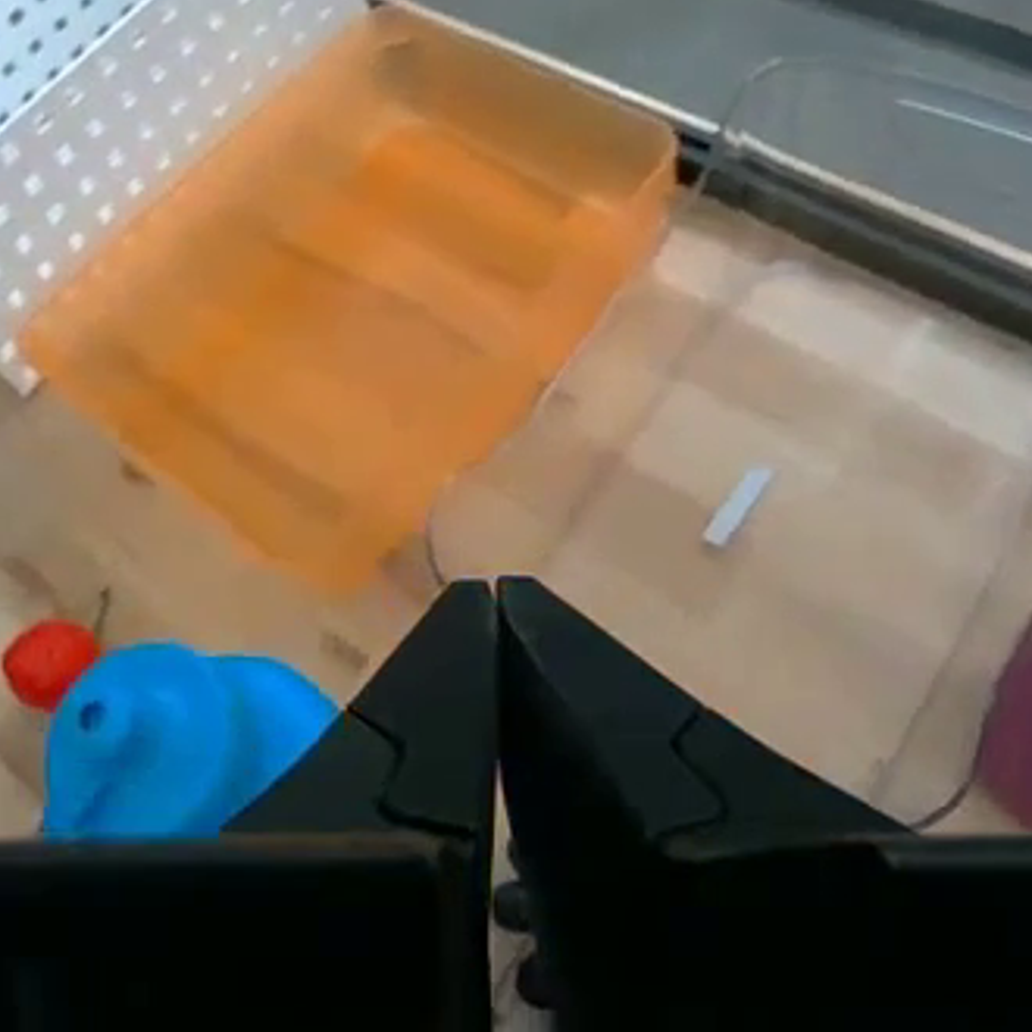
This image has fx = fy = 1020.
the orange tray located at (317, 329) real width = 260 mm
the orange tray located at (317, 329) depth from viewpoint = 502 mm
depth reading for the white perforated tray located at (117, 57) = 456 mm
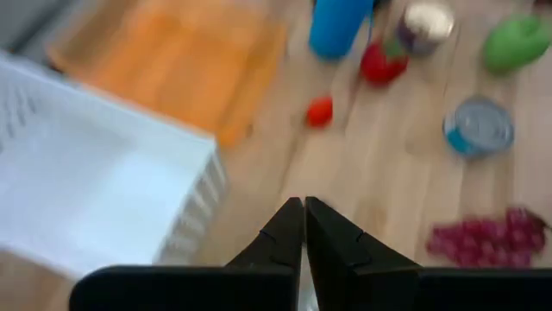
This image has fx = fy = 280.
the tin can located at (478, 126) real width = 93 mm
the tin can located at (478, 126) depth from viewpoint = 391 mm
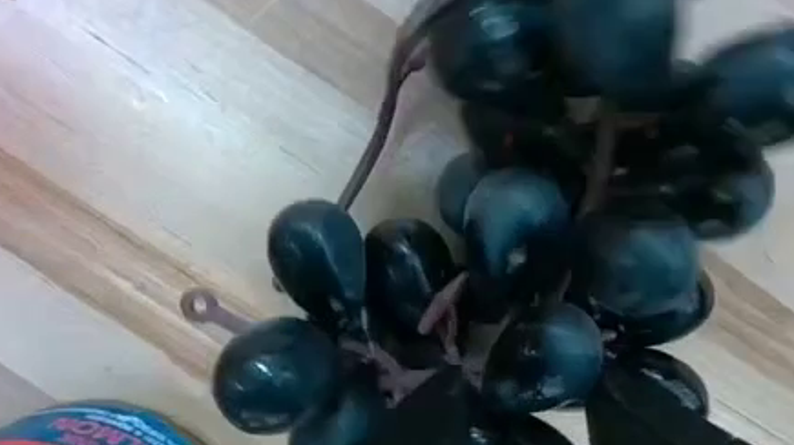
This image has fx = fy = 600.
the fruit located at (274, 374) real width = 21 mm
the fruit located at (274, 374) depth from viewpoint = 95 mm
